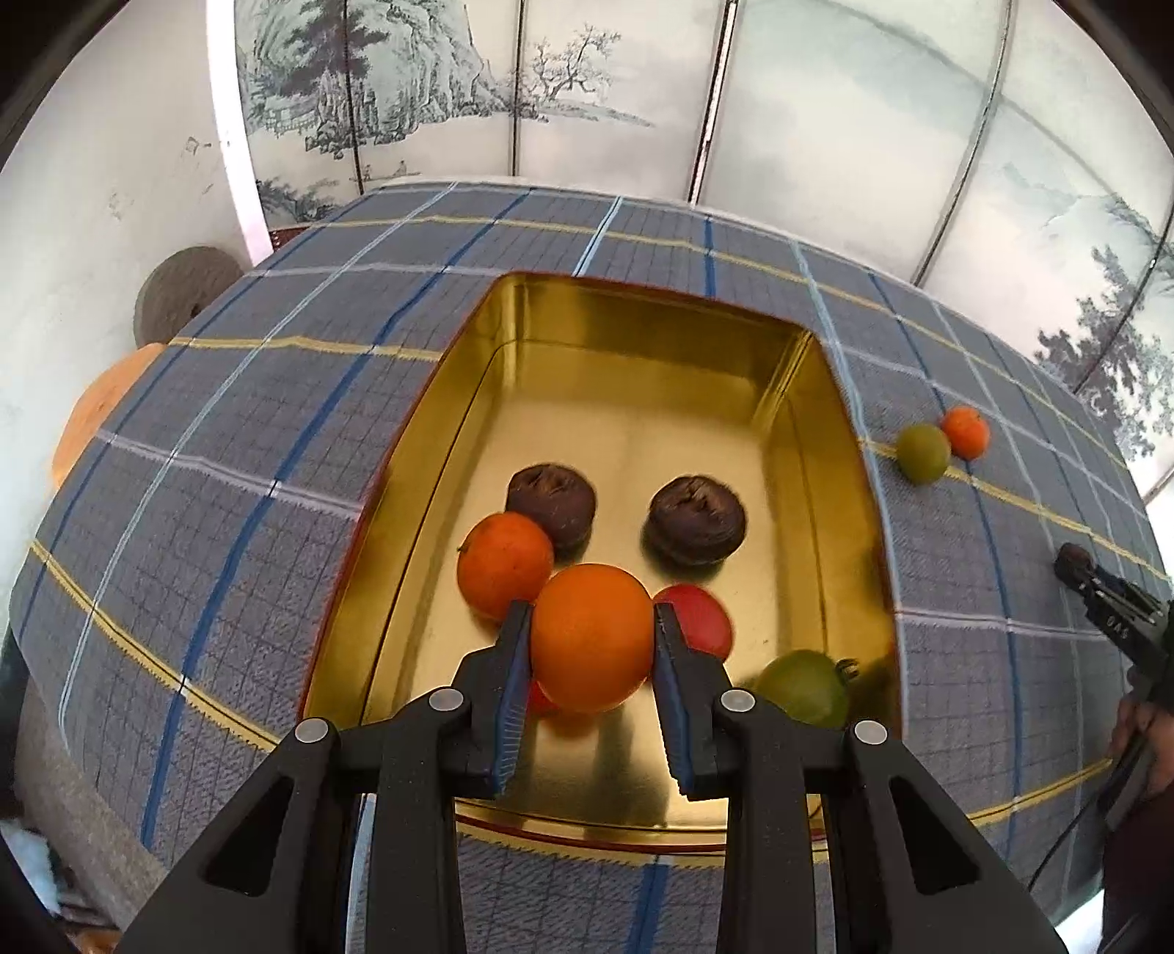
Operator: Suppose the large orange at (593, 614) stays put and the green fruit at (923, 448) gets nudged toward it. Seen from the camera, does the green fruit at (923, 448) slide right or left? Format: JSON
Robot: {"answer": "left"}
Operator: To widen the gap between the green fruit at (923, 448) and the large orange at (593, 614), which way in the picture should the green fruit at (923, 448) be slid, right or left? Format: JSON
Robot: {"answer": "right"}
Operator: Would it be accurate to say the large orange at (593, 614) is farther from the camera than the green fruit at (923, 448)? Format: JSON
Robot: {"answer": "no"}
